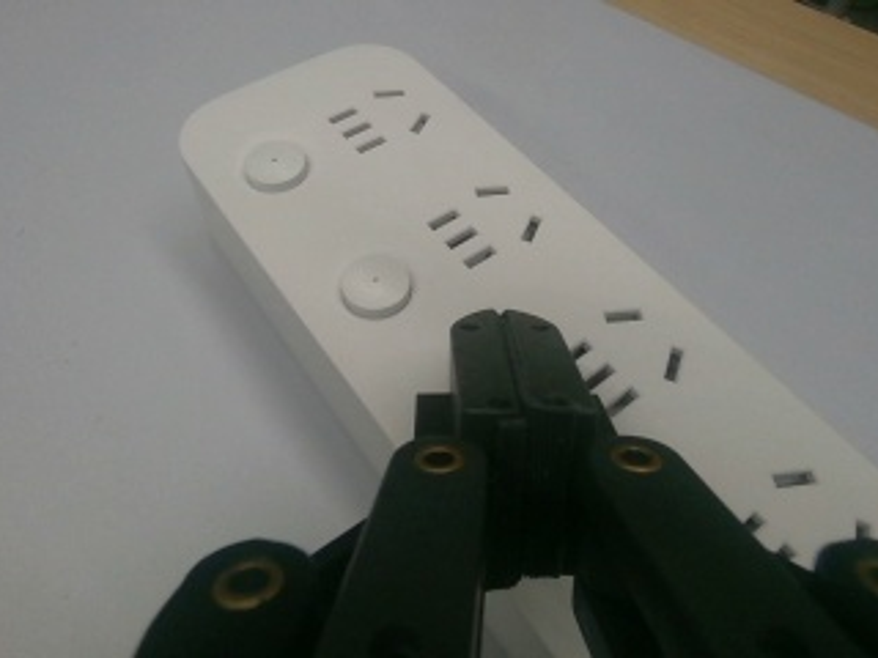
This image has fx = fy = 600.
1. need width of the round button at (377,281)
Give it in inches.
0.6 inches
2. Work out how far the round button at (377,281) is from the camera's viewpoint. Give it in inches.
4.7 inches
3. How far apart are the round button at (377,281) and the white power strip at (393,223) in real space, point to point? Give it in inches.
0.7 inches
